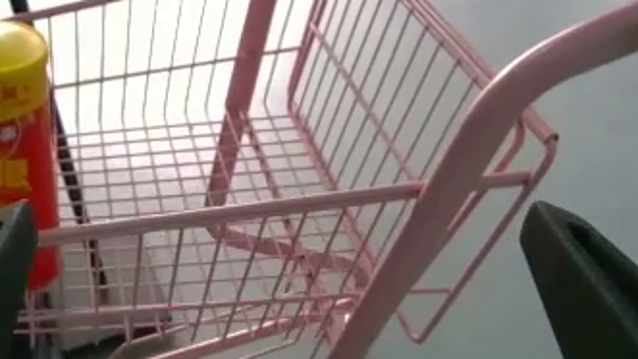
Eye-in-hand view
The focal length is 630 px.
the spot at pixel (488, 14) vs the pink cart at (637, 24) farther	the spot at pixel (488, 14)
